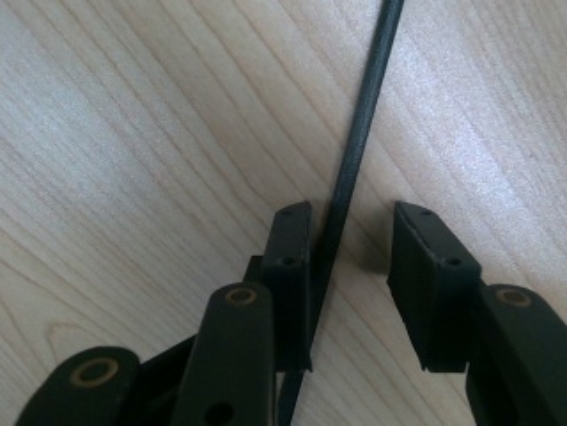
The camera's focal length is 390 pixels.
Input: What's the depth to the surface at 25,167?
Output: 111 mm
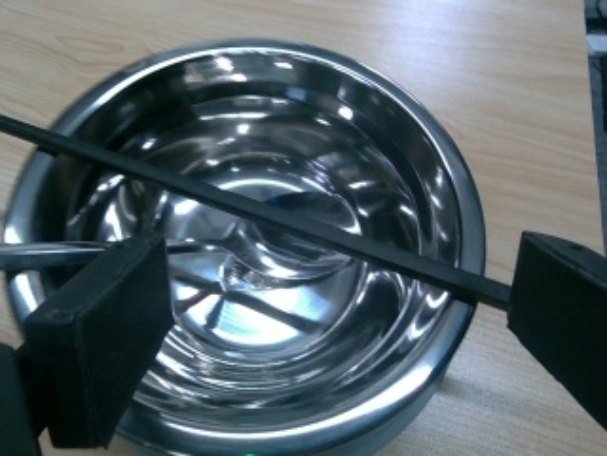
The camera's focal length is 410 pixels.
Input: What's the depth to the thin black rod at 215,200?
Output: 102 mm
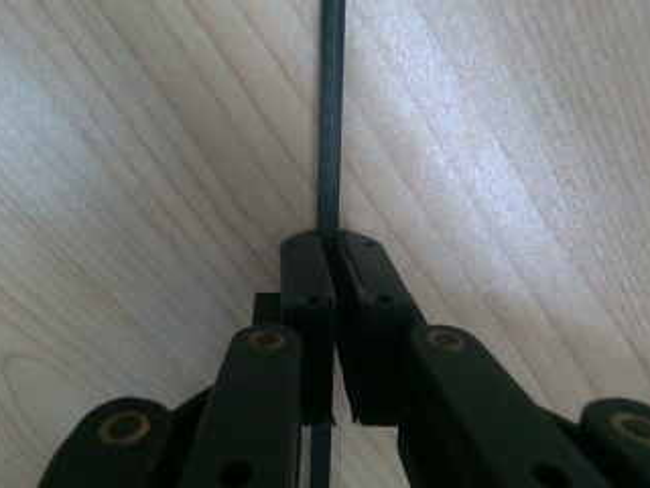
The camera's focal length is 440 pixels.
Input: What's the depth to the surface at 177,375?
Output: 115 mm
